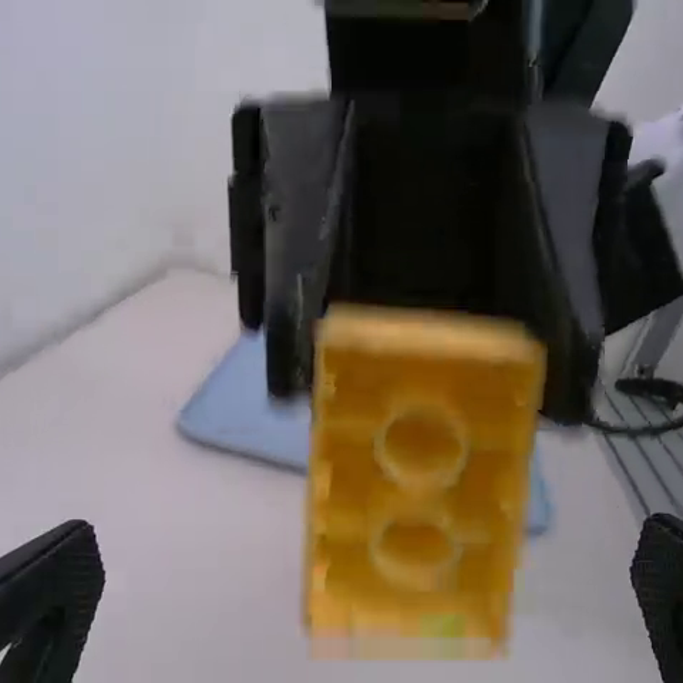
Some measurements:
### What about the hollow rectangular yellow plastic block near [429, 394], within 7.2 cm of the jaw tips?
yep

